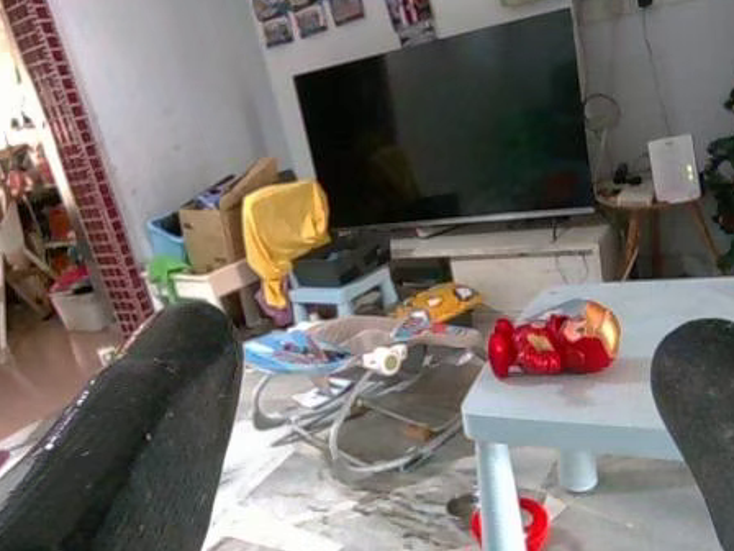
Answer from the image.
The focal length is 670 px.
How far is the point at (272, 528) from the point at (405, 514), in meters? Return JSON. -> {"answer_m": 0.304}
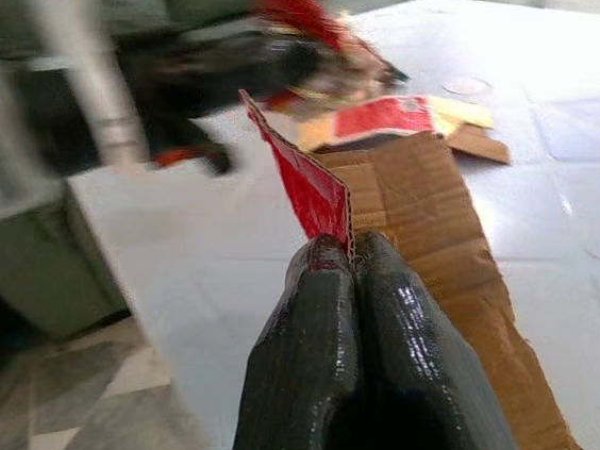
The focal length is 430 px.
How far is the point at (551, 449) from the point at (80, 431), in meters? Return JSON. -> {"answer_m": 1.055}
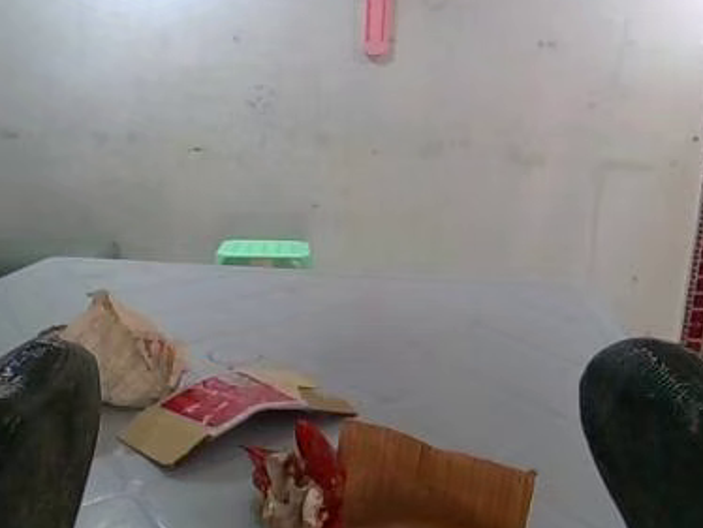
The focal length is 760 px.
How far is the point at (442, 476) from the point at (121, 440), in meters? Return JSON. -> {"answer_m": 0.225}
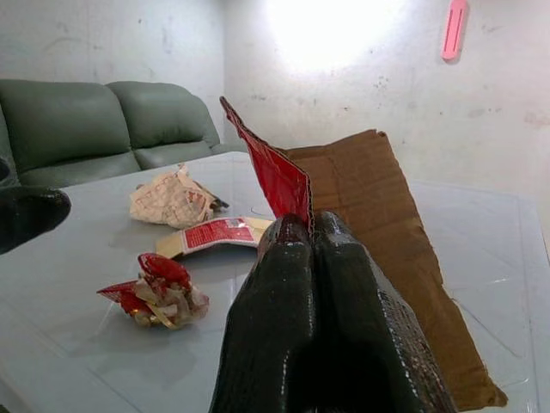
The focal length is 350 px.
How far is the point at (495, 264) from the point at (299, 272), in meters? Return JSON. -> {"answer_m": 0.444}
